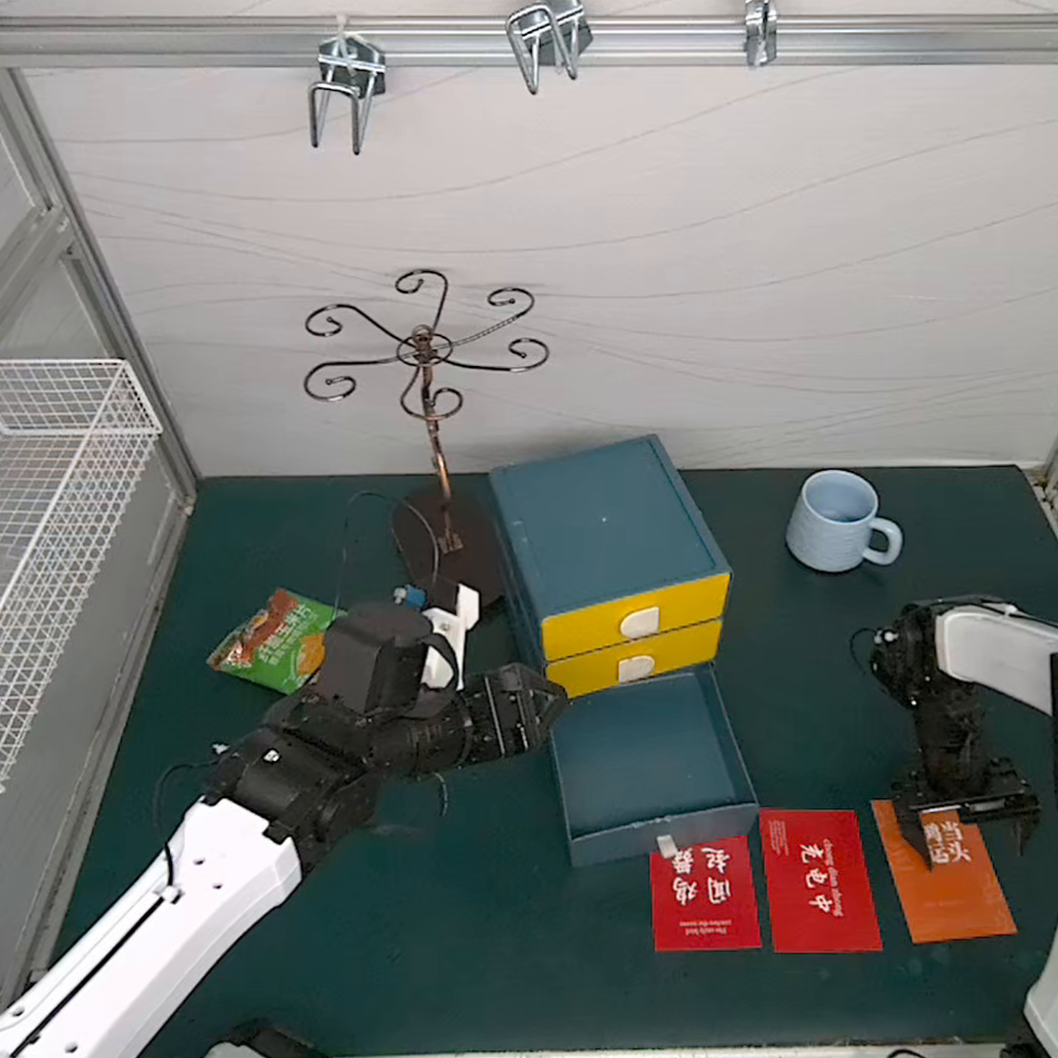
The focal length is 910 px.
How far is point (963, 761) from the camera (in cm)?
80.9
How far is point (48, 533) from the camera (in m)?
0.65
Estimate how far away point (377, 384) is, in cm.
85.7
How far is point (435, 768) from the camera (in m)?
0.66
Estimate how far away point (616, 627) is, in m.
0.85
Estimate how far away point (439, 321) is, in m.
0.94
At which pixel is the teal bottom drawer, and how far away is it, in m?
(638, 767), 0.958 m
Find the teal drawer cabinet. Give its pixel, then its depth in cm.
(617, 573), 85.1 cm
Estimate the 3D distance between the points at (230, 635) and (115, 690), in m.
0.17
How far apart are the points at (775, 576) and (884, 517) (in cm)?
15.7
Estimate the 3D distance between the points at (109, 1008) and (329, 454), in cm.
87.5
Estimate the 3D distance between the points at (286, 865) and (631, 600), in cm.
40.4
